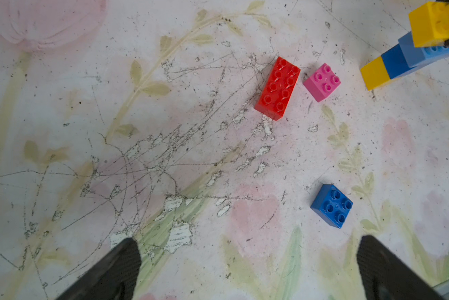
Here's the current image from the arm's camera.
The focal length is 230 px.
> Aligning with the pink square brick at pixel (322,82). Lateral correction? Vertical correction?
3.6 inches right and 0.0 inches up
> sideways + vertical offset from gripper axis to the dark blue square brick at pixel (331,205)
3.5 inches right and 3.8 inches down
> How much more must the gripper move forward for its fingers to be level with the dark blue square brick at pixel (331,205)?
4.6 inches
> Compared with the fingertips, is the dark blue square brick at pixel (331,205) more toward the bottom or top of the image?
top
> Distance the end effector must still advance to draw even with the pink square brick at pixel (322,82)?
8.2 inches
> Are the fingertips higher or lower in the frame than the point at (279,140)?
lower
